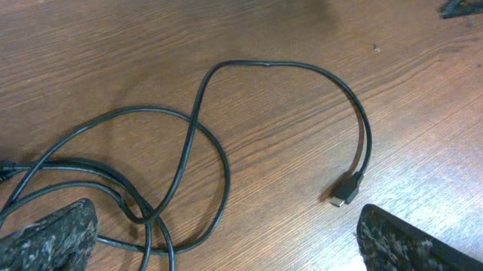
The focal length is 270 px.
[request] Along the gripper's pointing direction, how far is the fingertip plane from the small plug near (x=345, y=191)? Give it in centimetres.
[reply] 16.9 cm.
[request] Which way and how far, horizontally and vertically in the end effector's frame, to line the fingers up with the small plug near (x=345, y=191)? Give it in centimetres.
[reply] You'd move 12.7 cm right and 13.4 cm down.
